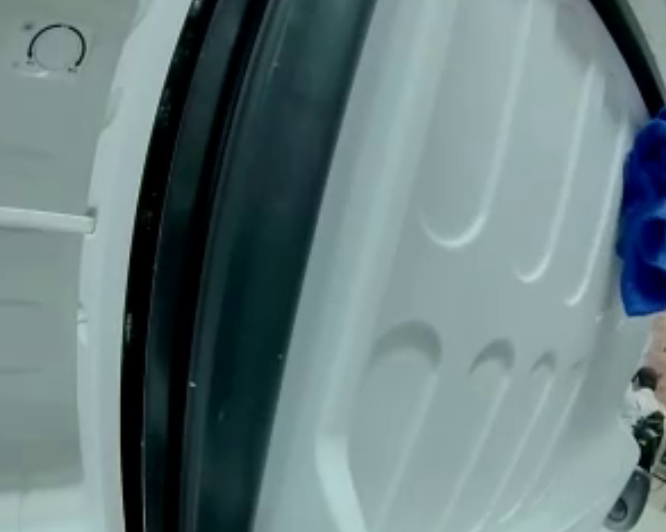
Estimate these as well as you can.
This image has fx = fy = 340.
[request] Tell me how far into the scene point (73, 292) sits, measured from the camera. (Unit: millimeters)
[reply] ~256mm.
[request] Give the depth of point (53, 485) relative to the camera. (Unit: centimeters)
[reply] ~19.0cm.
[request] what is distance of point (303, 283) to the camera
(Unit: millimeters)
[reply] ~91mm.
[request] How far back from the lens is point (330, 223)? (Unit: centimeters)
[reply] ~10.8cm.
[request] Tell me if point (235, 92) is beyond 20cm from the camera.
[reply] No.
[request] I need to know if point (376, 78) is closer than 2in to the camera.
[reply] No.
